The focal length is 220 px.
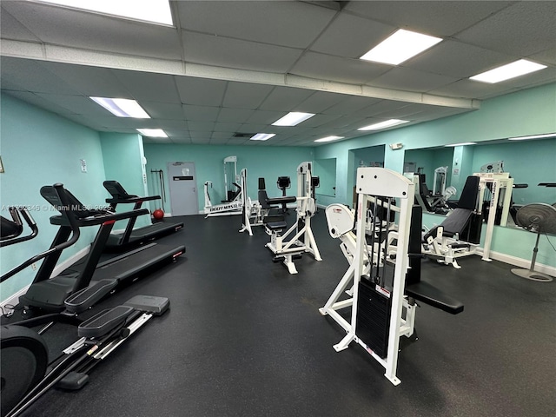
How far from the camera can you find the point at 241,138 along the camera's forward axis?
21.8ft

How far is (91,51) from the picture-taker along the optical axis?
2.05 m

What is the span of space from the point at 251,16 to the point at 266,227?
10.3 feet

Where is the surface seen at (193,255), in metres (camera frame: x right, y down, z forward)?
(-1.57, 0.88, 4.02)

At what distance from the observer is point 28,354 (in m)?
1.33

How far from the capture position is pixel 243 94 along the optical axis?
2.95 metres

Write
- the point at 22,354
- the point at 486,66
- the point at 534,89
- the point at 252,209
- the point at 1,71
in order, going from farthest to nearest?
the point at 252,209 → the point at 534,89 → the point at 486,66 → the point at 1,71 → the point at 22,354

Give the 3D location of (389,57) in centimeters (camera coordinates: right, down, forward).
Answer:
(117, -158, 227)

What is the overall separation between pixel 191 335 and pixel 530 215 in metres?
4.53

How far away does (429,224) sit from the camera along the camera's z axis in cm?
479

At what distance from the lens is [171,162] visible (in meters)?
7.56

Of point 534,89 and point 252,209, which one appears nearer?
point 534,89

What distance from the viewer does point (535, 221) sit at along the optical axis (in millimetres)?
2957

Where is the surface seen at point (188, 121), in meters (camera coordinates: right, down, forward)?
(-1.80, -1.75, 4.35)

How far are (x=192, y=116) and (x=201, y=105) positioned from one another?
0.75 metres

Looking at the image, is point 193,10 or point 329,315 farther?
point 329,315

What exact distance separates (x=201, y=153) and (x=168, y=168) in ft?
4.05

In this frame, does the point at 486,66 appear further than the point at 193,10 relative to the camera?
Yes

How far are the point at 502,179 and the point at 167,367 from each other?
519 cm

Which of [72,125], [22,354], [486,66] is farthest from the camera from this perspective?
[72,125]

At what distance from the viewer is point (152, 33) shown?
1795 mm

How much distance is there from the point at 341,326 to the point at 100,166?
5.89 meters

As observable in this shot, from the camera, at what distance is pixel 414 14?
1.61 metres
